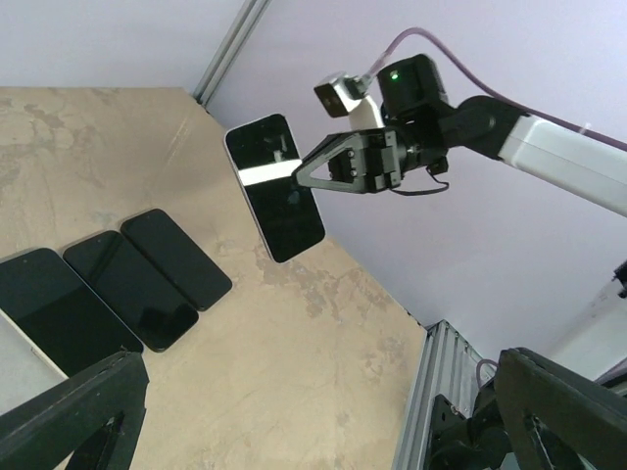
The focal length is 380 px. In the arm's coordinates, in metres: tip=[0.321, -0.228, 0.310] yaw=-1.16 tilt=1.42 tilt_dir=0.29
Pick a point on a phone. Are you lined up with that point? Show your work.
Phone: at (262, 151)
Going straight down, the gripper lands: below the image
Error right in the image ≈ -0.003 m
Error up in the image ≈ 0.295 m
Image right, in the arm's axes = (cos(yaw), sin(yaw)) = (cos(-1.16), sin(-1.16)) = (0.399, -0.917)
Image up, in the arm's axes = (-sin(yaw), cos(yaw)) = (0.917, 0.399)
Move = error right × image right + error up × image up = -0.003 × (0.399, -0.917) + 0.295 × (0.917, 0.399) = (0.269, 0.120) m
Target = tip + move = (0.321, -0.228) + (0.269, 0.120) = (0.590, -0.108) m
Distance to move = √(0.269² + 0.120²) = 0.295 m
Lined up (within 0.02 m)? 0.295 ≥ 0.02, so no
